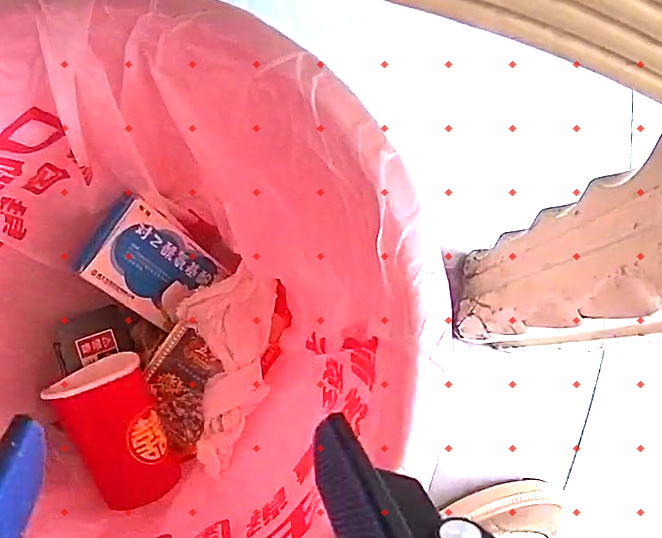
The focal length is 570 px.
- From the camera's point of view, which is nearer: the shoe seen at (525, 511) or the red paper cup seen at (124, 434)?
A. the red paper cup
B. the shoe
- A
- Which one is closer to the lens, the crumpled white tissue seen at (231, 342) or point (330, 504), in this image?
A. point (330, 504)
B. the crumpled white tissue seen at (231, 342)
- A
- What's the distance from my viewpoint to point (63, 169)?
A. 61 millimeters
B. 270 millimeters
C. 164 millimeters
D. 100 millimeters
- B
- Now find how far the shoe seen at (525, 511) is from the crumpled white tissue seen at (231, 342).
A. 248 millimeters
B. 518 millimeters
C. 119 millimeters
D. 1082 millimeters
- A
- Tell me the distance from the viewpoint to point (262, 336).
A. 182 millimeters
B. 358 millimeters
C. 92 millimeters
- B
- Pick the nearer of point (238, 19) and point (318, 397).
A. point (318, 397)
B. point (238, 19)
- B
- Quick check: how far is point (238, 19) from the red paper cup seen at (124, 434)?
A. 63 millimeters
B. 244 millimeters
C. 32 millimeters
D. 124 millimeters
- B
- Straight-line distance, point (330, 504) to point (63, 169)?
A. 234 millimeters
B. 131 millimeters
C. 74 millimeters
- A
